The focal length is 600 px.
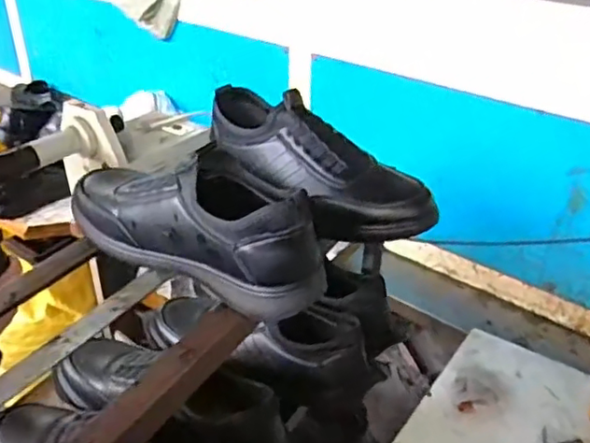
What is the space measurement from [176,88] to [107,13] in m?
0.375

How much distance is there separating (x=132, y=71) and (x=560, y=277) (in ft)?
4.815

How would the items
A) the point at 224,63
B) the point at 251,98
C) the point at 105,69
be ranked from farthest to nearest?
the point at 105,69
the point at 224,63
the point at 251,98

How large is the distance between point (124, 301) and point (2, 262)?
0.789 metres

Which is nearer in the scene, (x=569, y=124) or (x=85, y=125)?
(x=569, y=124)

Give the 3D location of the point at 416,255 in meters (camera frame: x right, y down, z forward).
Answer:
(0.309, 0.086, 1.528)

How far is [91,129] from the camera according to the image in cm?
130.3

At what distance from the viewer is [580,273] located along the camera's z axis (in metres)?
1.308

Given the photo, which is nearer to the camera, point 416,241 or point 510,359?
point 510,359

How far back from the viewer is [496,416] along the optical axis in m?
1.042

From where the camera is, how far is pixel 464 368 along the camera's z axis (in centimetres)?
117.3

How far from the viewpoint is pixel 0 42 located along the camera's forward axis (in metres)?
2.603

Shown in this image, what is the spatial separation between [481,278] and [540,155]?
321mm

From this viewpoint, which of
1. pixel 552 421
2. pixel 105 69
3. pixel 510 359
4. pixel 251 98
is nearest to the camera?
pixel 251 98

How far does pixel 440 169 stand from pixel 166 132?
27.36 inches

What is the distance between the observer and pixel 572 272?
4.331 feet

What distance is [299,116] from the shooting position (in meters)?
0.622

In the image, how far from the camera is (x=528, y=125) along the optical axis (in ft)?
4.106

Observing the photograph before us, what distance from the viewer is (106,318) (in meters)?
0.499

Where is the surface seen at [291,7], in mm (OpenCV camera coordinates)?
(-8, -555, 1559)

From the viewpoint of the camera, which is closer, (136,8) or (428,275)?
(428,275)

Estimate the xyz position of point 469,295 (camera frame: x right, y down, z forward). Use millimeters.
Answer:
(416, 177, 1440)

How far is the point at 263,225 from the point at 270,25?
124.3 centimetres
